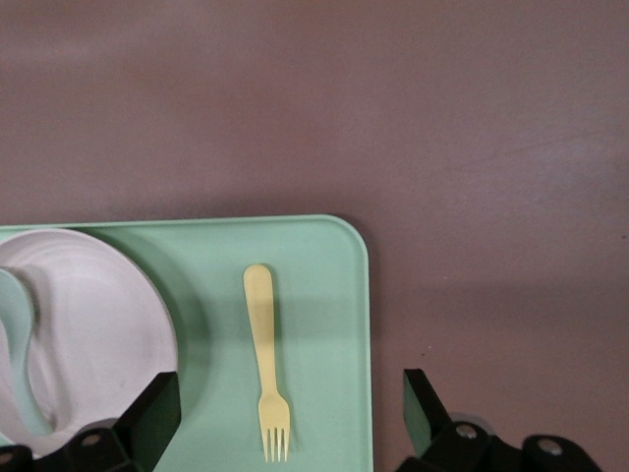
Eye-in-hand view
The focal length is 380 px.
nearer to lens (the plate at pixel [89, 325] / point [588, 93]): point [588, 93]
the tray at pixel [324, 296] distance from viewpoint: 29 centimetres
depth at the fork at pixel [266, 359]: 30 centimetres
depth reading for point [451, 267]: 28 centimetres
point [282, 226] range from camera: 29 centimetres
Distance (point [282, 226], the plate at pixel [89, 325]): 19 centimetres
